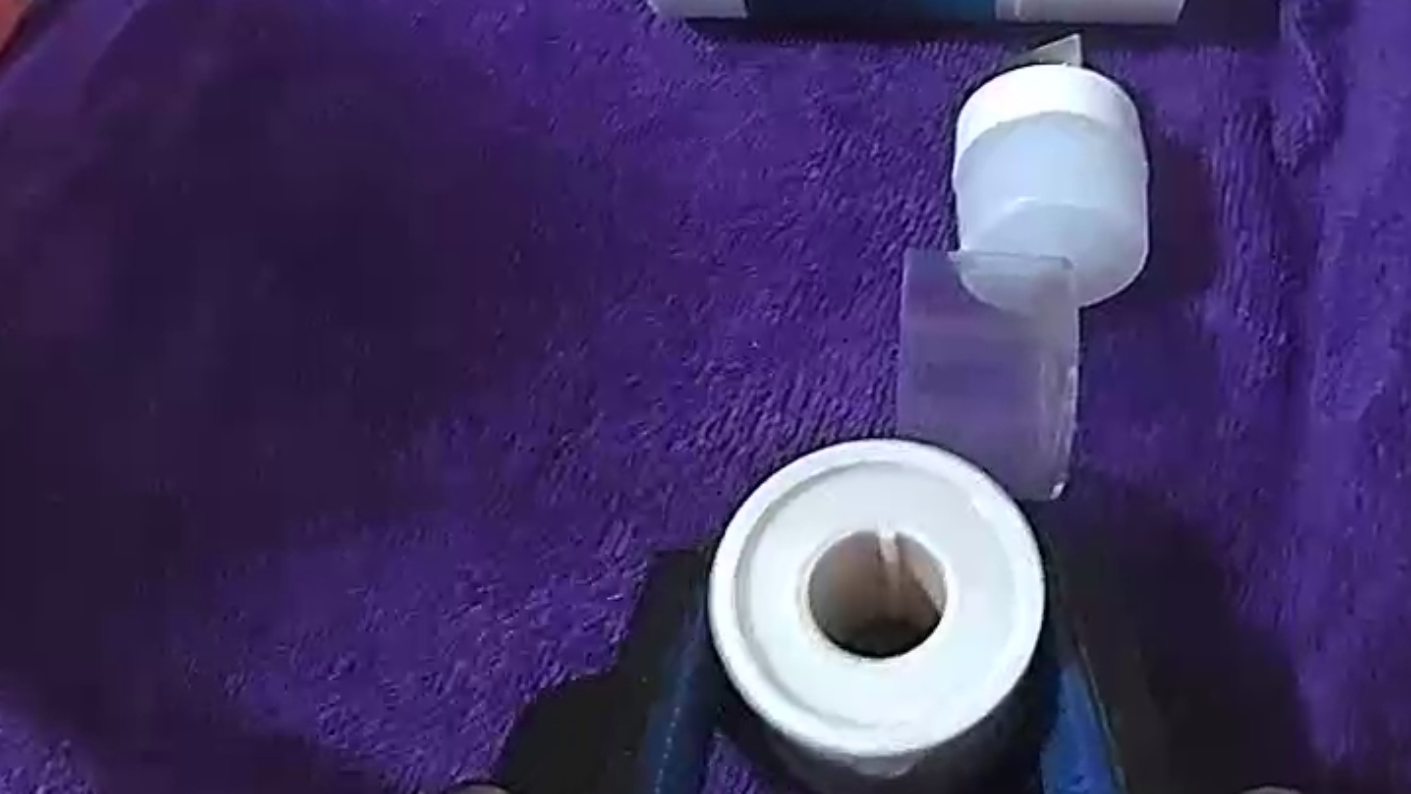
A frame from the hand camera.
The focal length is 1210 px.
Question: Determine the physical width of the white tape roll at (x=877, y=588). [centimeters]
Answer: 2.9 centimeters

